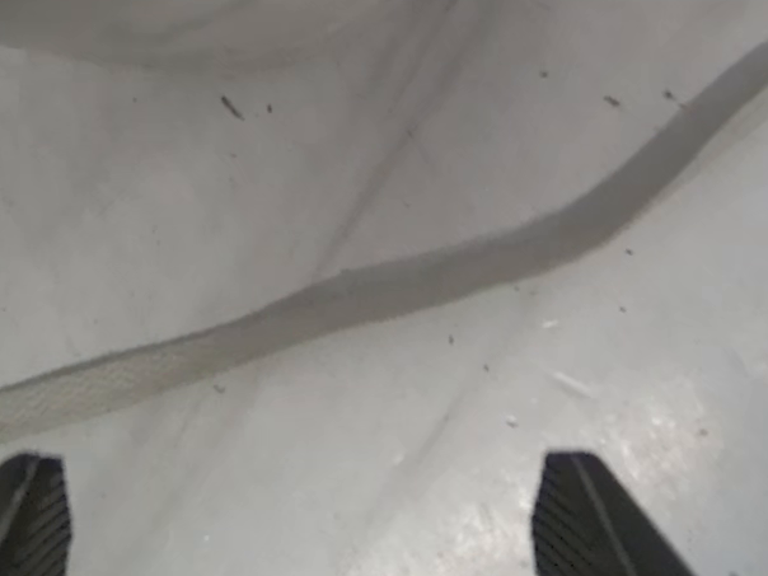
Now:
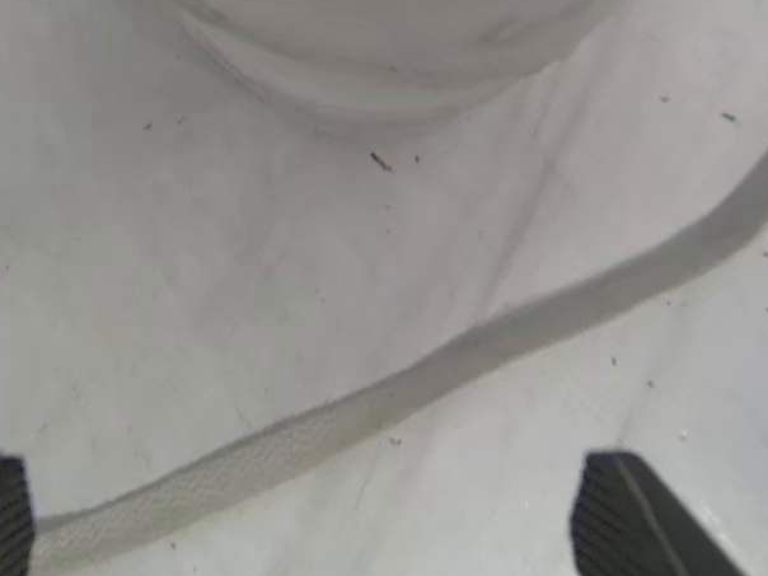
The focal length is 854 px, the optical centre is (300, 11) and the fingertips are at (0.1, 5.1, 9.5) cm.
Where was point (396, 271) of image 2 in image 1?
[236, 221]
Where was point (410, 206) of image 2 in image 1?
[257, 157]
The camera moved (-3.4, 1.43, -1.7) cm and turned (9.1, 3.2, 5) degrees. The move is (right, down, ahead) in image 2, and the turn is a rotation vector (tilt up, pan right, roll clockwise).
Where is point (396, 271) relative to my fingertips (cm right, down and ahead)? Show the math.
Match in image 1: (236, 221)
Lens distortion: small
Without the rotation = (236, 221) rotated by (-9.1, -3.2, -5) degrees = (209, 381)
Shift in x = 209 - 396 = -187 px
Pixels from centre = 209 - 300 = -91 px
Depth = (focal length × move right - pixels from centre × move ahead) / shift = (854 × (-3.4) - (-91) × (-1.7)) / (-187) = (-2903.6 - 154.7) / (-187) = -3058.3 / (-187) = 16.4 cm
Right of the camera ≈ 1.8 cm
Down from the camera ≈ 4.7 cm
Offset = (right, down, depth) - fingertips = (1.8, 4.7, 16.4) - (0.1, 5.1, 9.5) = (1.7, -0.4, 6.9) cm
Between the fingers? no
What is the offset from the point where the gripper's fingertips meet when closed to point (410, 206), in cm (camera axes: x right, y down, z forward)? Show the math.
Match in image 1: (257, 157)
Lens distortion: small
Without the rotation = (257, 157) rotated by (-9.1, -3.2, -5) degrees = (226, 308)
Shift in x = 226 - 410 = -184 px
Pixels from centre = 226 - 300 = -74 px
Depth = (focal length × move right - pixels from centre × move ahead) / shift = (854 × (-3.4) - (-74) × (-1.7)) / (-184) = (-2903.6 - 125.8) / (-184) = -3029.4 / (-184) = 16.5 cm
Right of the camera ≈ 2.1 cm
Down from the camera ≈ 3.5 cm
Offset = (right, down, depth) - fingertips = (2.1, 3.5, 16.5) - (0.1, 5.1, 9.5) = (2.0, -1.6, 7.0) cm
Between the fingers? no
